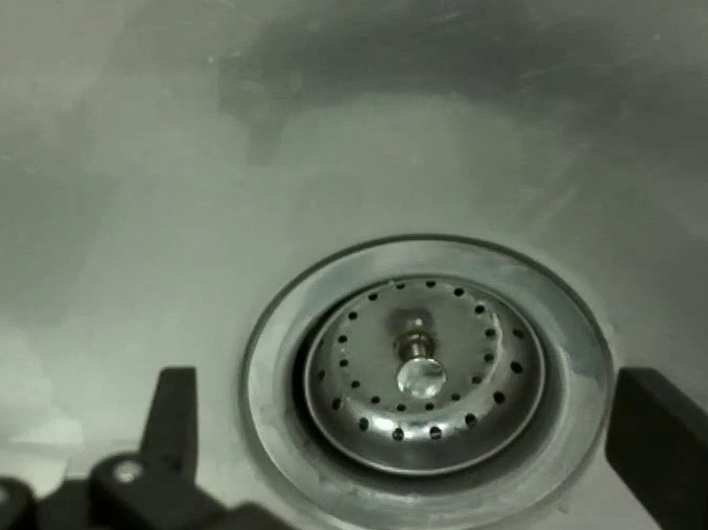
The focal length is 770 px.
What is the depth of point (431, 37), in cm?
19.6
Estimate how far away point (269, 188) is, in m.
0.217
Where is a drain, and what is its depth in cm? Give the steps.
Location: (421, 377)
Endpoints: (303, 393), (542, 359)
Apparent size = √((542 − 303)² + (393 − 359)²) = 241 px
Real size ≈ 7.7 cm
Distance = focal length × real size / apparent size = 770 × 7.7 / 241 = 24.6 cm
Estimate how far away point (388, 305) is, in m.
0.239
